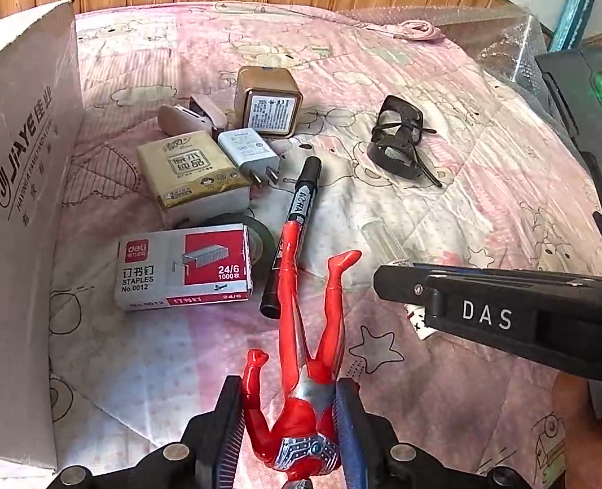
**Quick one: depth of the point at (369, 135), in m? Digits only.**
0.325

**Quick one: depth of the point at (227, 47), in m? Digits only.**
0.419

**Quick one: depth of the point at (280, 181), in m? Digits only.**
0.253

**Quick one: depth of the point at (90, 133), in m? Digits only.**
0.255

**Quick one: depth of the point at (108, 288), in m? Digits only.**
0.169

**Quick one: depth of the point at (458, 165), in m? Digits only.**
0.335

